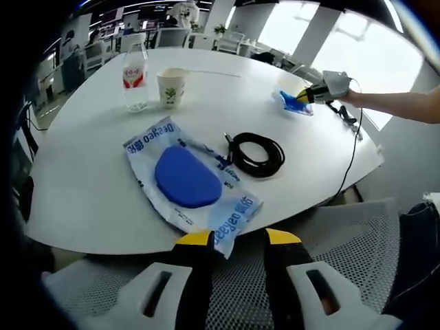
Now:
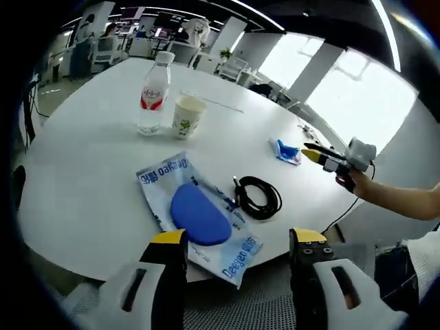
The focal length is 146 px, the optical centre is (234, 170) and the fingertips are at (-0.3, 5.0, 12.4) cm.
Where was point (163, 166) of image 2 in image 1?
[148, 133]
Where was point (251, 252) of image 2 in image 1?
[246, 214]
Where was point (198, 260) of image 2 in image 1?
[179, 224]
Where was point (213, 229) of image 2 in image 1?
[201, 190]
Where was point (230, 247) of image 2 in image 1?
[221, 209]
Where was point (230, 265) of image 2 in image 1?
[217, 229]
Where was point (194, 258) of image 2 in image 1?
[176, 221]
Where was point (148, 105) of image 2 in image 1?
[130, 84]
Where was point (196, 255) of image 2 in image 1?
[178, 218]
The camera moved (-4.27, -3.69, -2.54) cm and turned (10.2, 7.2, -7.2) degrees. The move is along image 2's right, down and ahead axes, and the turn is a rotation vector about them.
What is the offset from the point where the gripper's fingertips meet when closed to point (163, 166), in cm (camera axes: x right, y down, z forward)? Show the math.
Match in image 1: (148, 133)
Lens distortion: too large to triangulate
Depth by eye ~ 21.6 cm
Right of the camera ~ -11.5 cm
Down from the camera ~ -0.5 cm
Offset = (right, down, depth) - fingertips = (-11.5, -0.5, 21.6) - (-0.3, 5.0, 12.4) = (-11.2, -5.5, 9.2) cm
Is that point where the fingertips would close? no
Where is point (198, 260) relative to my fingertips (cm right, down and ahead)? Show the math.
Match in image 1: (179, 224)
Lens distortion: large, but it has little effect on this depth
With the camera's turn undone = (179, 224) rotated by (-10.2, -7.2, 7.2) degrees = (142, 251)
Disparity in x = 142 - 198 = -56 px
Pixels from centre = 142 - 234 = -92 px
Depth = (focal length * move right - pixels from centre * move ahead) / disparity = (146 * (-4.27) - (-92) * (-2.54)) / (-56) = (-623.42 - 233.68) / (-56) = -857.1 / (-56) = 15.3 cm
Right of the camera ~ -4.5 cm
Down from the camera ~ 11.4 cm
Offset = (right, down, depth) - fingertips = (-4.5, 11.4, 15.3) - (-0.3, 5.0, 12.4) = (-4.2, 6.4, 2.9) cm
Is that point where the fingertips would close? no
